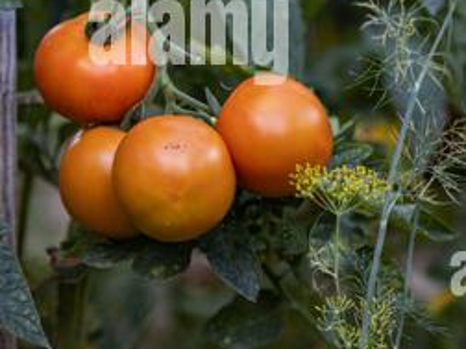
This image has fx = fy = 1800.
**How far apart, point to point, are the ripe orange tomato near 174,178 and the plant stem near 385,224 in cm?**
11.3

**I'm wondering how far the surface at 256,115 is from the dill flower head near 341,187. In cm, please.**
6.3

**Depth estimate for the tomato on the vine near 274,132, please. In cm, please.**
96.7

